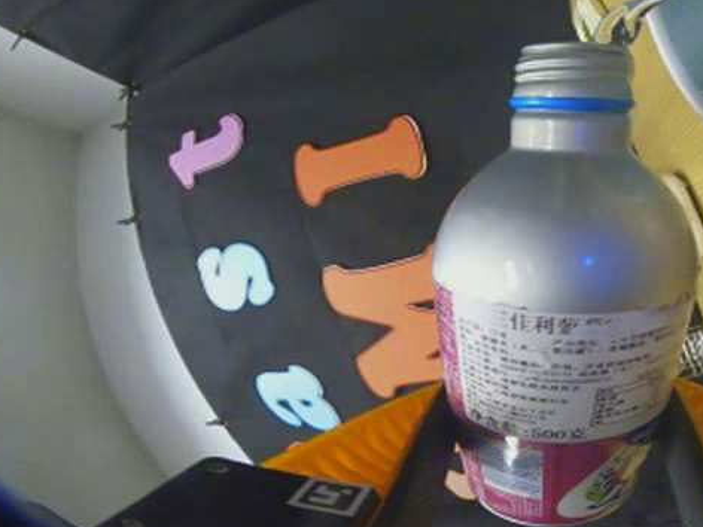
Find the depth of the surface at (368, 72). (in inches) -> 34.1 in.
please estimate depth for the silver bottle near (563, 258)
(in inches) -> 3.3 in.
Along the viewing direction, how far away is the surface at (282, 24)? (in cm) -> 89.9 cm.
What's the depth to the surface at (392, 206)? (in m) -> 0.919 m.
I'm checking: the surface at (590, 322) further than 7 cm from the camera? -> Yes.
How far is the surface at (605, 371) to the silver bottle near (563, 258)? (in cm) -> 3.1 cm.
